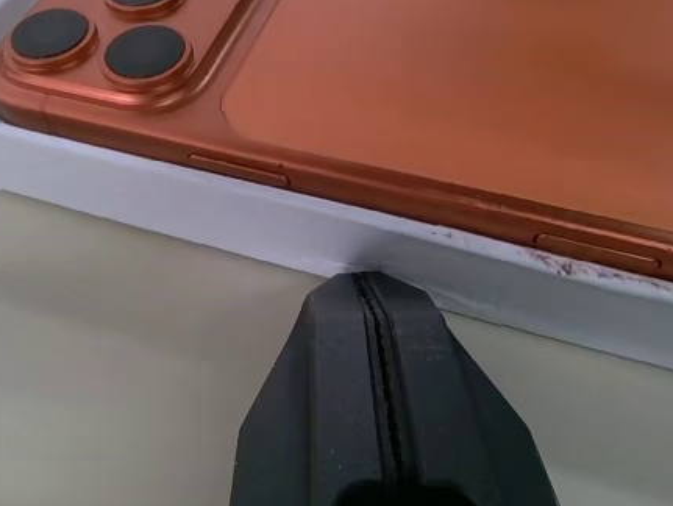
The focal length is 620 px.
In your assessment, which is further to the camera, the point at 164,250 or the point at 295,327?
the point at 164,250

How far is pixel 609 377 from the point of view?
96 mm

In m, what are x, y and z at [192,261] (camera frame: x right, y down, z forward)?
(-0.025, 0.001, 0.107)

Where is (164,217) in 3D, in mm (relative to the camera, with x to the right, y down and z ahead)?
(-29, -6, 103)

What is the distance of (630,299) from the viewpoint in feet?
0.273

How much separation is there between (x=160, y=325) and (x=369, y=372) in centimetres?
4.7

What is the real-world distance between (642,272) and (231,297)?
0.204 ft

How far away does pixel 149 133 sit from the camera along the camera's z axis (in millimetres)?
93

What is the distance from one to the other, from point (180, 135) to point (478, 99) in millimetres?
46

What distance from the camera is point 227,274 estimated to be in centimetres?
10.6

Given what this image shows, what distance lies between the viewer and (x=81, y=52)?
3.94 inches

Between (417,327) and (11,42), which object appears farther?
(11,42)

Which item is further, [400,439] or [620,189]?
[620,189]

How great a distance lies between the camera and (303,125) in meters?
0.093

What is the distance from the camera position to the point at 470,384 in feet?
0.223

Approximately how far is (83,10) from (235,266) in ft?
0.179

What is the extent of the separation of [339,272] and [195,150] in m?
0.029

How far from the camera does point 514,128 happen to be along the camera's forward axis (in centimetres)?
9.1

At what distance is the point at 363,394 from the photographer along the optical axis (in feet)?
0.213

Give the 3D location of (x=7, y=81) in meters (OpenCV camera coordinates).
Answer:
(-0.055, -0.029, 0.099)
